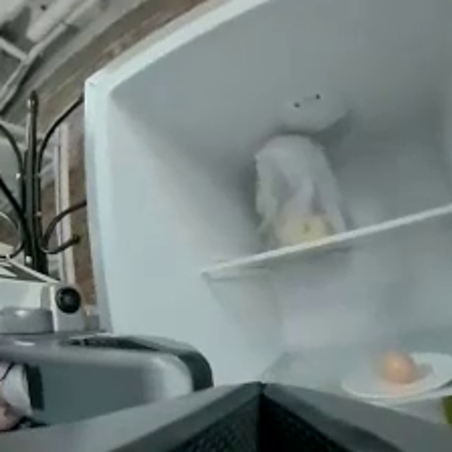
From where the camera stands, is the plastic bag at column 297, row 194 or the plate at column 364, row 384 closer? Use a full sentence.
From the camera's viewpoint, the closer of the plastic bag at column 297, row 194 and the plate at column 364, row 384 is the plate.
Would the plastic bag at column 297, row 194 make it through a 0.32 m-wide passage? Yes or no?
yes
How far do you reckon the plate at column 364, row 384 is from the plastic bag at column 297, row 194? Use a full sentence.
Taking depth into account, the plate at column 364, row 384 and the plastic bag at column 297, row 194 are 0.293 m apart.
